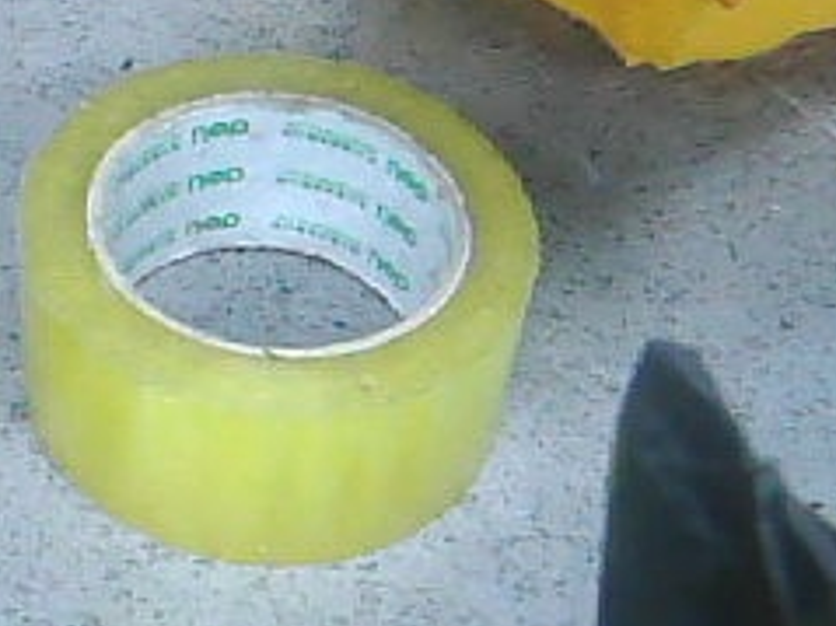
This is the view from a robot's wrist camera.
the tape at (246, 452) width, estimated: 0.100 metres
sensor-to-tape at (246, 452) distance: 0.332 metres
